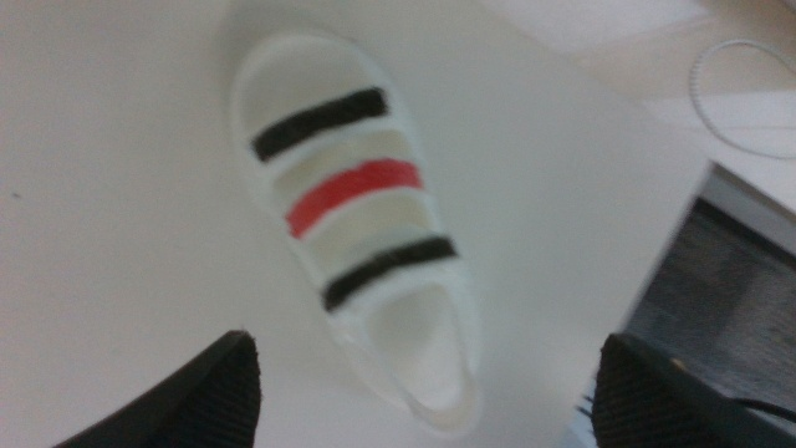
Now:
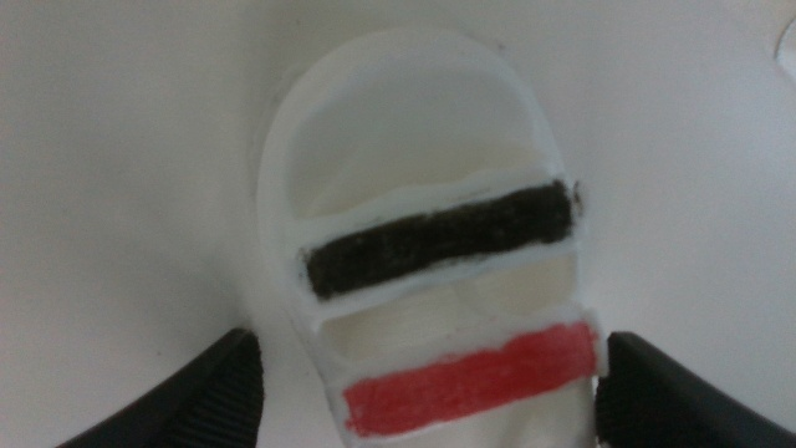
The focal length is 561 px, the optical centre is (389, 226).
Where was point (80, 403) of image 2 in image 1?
[132, 308]
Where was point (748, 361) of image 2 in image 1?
[578, 252]
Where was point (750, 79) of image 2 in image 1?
[520, 65]
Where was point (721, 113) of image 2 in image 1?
[507, 87]
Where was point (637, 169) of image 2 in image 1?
[462, 127]
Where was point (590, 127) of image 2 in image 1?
[426, 103]
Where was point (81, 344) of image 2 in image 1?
[132, 265]
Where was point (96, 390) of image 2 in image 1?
[141, 297]
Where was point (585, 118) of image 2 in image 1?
[422, 99]
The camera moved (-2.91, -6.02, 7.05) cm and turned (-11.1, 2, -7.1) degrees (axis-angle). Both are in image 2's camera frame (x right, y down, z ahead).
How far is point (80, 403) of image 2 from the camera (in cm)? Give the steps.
Match in image 1: (132, 308)
Lens distortion: small
Corrected for the turn = (132, 308) rotated by (11.1, -2, 7.1) degrees = (107, 165)
Parallax in y = 165 - 403 = -238 px
Pixels from centre = 165 - 226 = -61 px
Depth = (focal length × move down - pixels from centre × move ahead) / parallax = (561 × (-6.02) - (-61) × 7.05) / (-238) = (-3377.22 - (-430.05)) / (-238) = -2947.17 / (-238) = 12.4 cm
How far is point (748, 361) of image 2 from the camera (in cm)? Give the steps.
Match in image 1: (578, 252)
Lens distortion: small
Corrected for the turn = (578, 252) rotated by (11.1, -2, 7.1) degrees = (560, 165)
Parallax in y = 165 - 361 = -196 px
Pixels from centre = 165 - 226 = -61 px
Depth = (focal length × move down - pixels from centre × move ahead) / parallax = (561 × (-6.02) - (-61) × 7.05) / (-196) = (-3377.22 - (-430.05)) / (-196) = -2947.17 / (-196) = 15.0 cm
